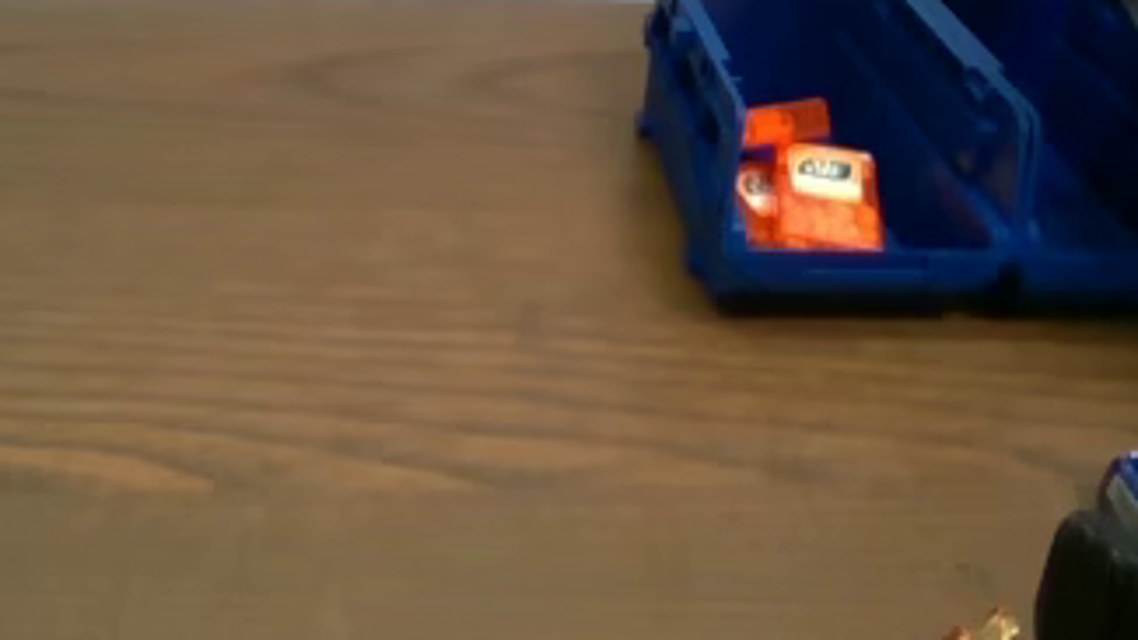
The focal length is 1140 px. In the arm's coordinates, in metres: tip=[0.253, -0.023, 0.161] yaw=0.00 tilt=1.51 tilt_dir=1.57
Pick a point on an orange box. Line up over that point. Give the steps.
Orange box: pixel (831, 204)
Spot straight below the gripper: below the picture
Error right in the picture ≈ 0.119 m
Error up in the picture ≈ 0.286 m
Picture right, in the arm's axes = (cos(yaw), sin(yaw)) = (cos(0.00), sin(0.00)) = (1.000, 0.000)
Picture up, in the arm's axes = (-sin(yaw), cos(yaw)) = (0.000, 1.000)
Move = error right × picture right + error up × picture up = 0.119 × (1.000, 0.000) + 0.286 × (0.000, 1.000) = (0.119, 0.286) m
Target = tip + move = (0.253, -0.023) + (0.119, 0.286) = (0.372, 0.263) m
Distance to move = √(0.119² + 0.286²) = 0.310 m
Lined up to begin with (within 0.02 m)? 0.310 ≥ 0.02, so no
